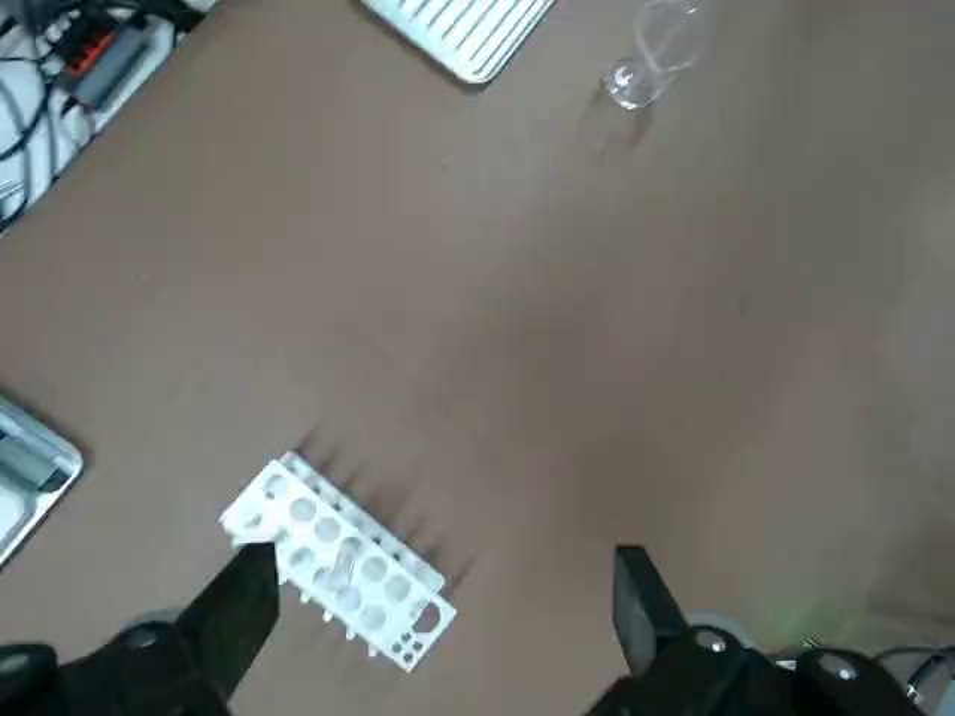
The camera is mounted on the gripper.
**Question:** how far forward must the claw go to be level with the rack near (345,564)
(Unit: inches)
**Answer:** 13.7 inches.

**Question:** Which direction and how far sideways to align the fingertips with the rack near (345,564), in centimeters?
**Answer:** Left by 12.0 centimeters.

